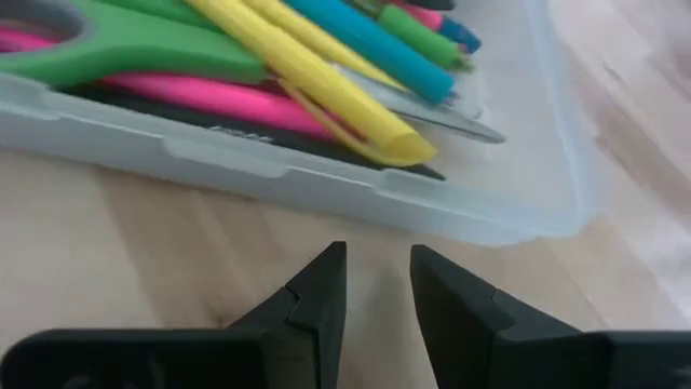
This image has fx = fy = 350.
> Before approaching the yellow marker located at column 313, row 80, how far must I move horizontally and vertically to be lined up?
left by 2.0cm; up by 5.2cm
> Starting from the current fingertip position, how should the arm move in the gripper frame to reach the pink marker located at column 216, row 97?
left by 4.7cm; up by 4.7cm; forward by 0.5cm
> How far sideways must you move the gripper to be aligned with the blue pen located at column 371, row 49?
left by 0.3cm
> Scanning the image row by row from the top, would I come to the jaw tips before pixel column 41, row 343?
yes
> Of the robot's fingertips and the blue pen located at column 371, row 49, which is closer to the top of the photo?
the blue pen located at column 371, row 49
